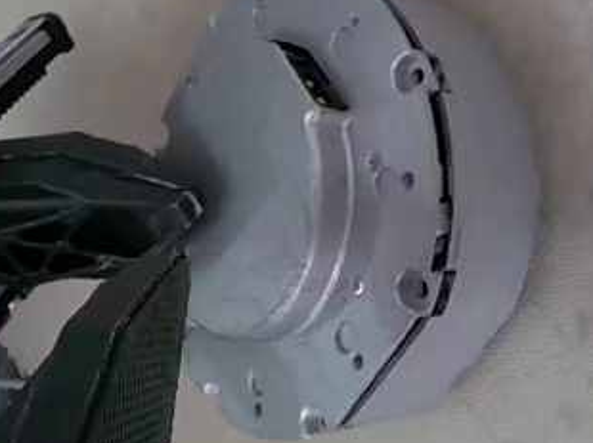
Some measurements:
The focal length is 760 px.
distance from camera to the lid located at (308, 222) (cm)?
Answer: 13.0 centimetres.
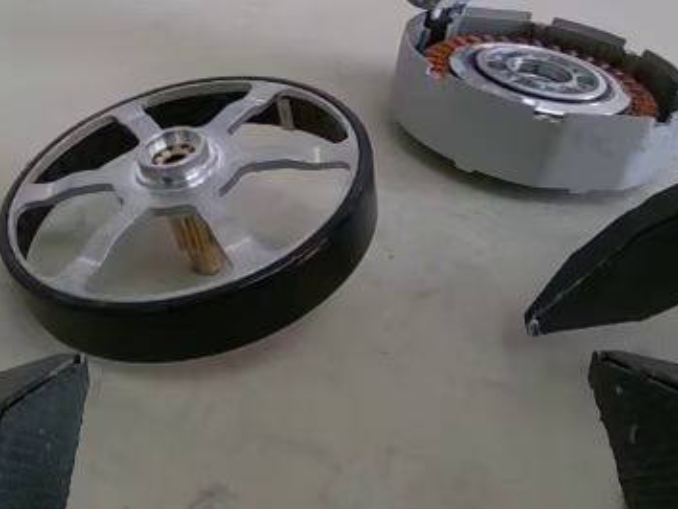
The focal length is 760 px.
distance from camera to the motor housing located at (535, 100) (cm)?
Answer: 22.7 centimetres.
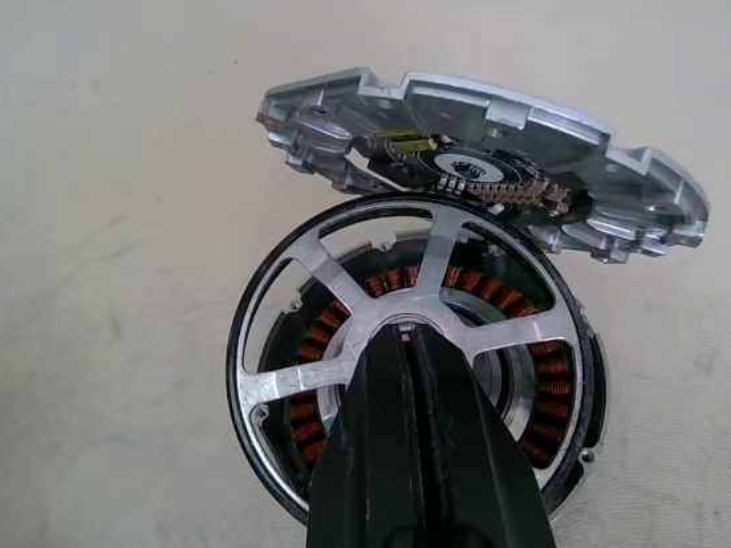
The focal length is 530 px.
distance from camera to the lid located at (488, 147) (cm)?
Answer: 8.7 centimetres.
